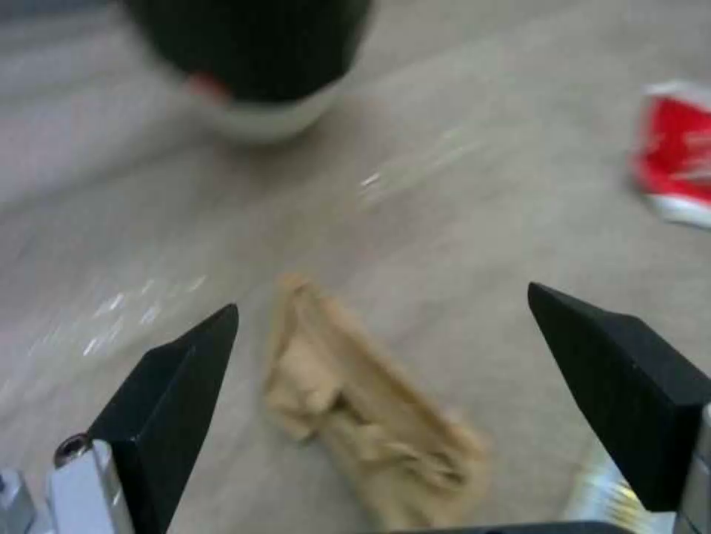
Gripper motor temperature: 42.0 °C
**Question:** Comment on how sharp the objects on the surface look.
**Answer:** Blurry and out of focus

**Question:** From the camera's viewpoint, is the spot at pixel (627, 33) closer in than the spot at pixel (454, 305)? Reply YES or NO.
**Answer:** NO

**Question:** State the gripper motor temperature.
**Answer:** 42.0 °C

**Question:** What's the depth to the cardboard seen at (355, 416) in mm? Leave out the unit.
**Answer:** 229

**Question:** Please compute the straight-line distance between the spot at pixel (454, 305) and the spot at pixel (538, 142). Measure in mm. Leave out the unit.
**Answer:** 214

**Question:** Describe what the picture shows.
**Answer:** A gripper with two black fingers is above a greyish surface scattered with a crumpled brown piece, a red and white item, a shiny item and a dark object with a whitish base.

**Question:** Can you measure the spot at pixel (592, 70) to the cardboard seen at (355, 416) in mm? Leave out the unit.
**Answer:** 502

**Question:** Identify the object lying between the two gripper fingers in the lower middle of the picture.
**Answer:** It is a crumpled, torn piece of brown paper or cardboard.

